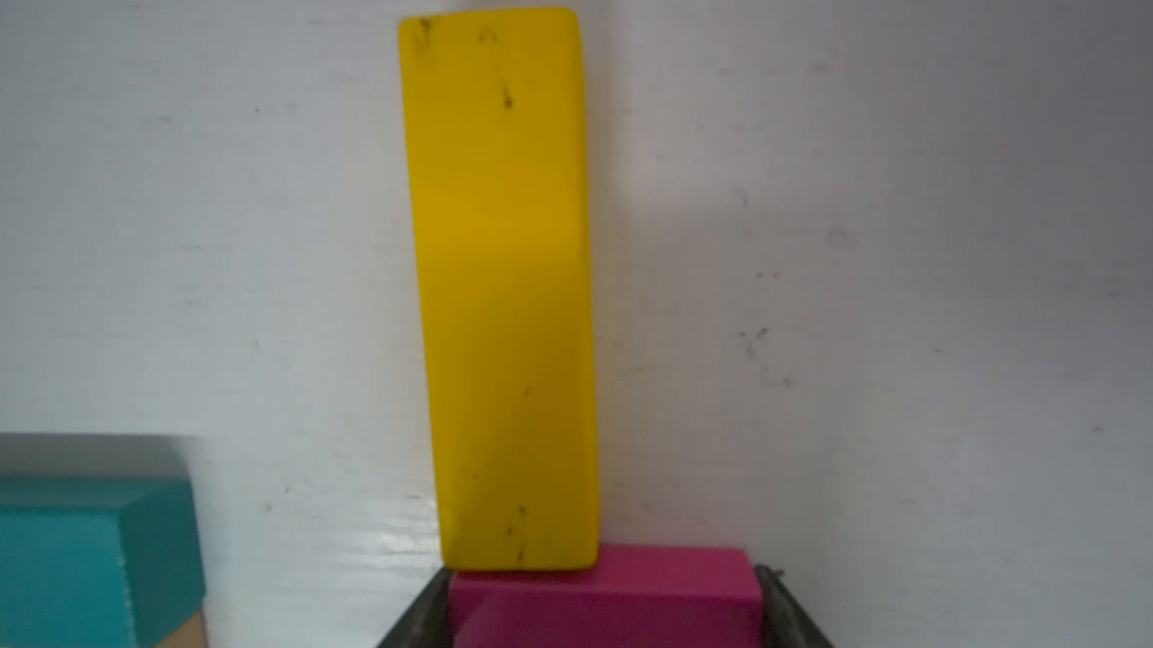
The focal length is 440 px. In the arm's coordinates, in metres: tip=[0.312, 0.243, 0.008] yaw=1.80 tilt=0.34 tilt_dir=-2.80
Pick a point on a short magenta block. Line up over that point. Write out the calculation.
Short magenta block: pixel (606, 634)
Going straight down, the gripper lands at: (617, 594)
Offset right in the image ≈ -0.002 m
Offset up in the image ≈ 0.003 m
Image right, in the arm's axes = (cos(yaw), sin(yaw)) = (cos(1.80), sin(1.80)) = (-0.227, 0.974)
Image up, in the arm's axes = (-sin(yaw), cos(yaw)) = (-0.974, -0.227)
Move = offset right × image right + offset up × image up = -0.002 × (-0.227, 0.974) + 0.003 × (-0.974, -0.227) = (-0.002, -0.003) m
Target = tip + move = (0.312, 0.243) + (-0.002, -0.003) = (0.310, 0.240) m
Length of the move = √((-0.002)² + (-0.003)²) = 0.004 m
Lined up to begin with (within 0.02 m)? 0.004 < 0.02, so yes
